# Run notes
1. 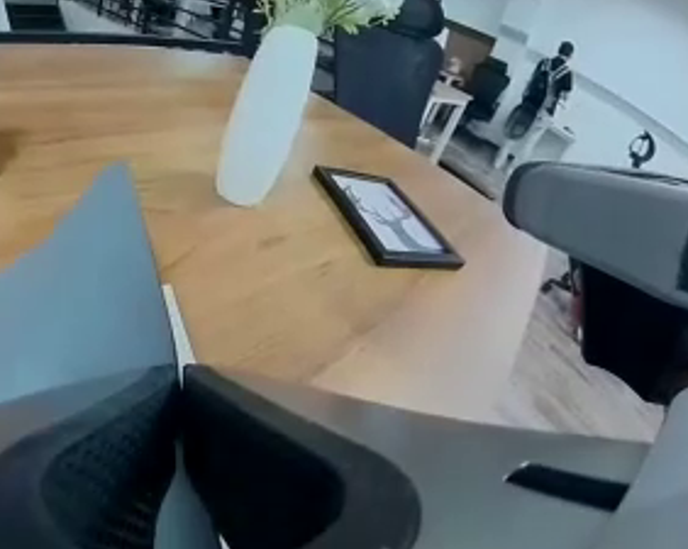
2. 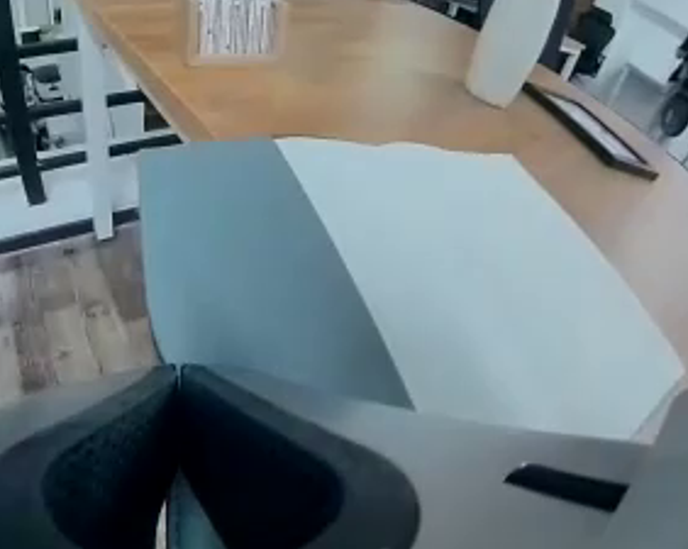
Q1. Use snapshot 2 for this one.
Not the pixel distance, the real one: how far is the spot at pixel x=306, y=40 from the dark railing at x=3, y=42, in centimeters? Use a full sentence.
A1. The 3D distance between the spot at pixel x=306, y=40 and the dark railing at x=3, y=42 comes to 71.3 cm.

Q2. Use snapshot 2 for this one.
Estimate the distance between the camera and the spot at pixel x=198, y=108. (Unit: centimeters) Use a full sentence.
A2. The photo places the spot at pixel x=198, y=108 at a depth of 23.9 cm.

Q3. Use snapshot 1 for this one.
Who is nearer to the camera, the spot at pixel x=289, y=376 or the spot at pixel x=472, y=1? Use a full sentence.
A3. Of the spot at pixel x=289, y=376 and the spot at pixel x=472, y=1, the lower depth value goes to the spot at pixel x=289, y=376.

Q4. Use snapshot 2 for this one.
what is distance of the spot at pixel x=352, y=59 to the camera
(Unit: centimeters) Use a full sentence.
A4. The z-distance from the camera to the spot at pixel x=352, y=59 is 41.9 cm.

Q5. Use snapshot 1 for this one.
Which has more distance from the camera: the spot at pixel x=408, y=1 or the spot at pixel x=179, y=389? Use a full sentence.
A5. Measured from the camera, the farther of the spot at pixel x=179, y=389 and the spot at pixel x=408, y=1 is the spot at pixel x=408, y=1.

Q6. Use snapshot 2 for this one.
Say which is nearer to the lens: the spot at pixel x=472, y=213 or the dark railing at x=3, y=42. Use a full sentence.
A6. Of the spot at pixel x=472, y=213 and the dark railing at x=3, y=42, the camera is closer to the spot at pixel x=472, y=213.

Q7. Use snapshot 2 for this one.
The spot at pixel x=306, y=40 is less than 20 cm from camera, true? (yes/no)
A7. no

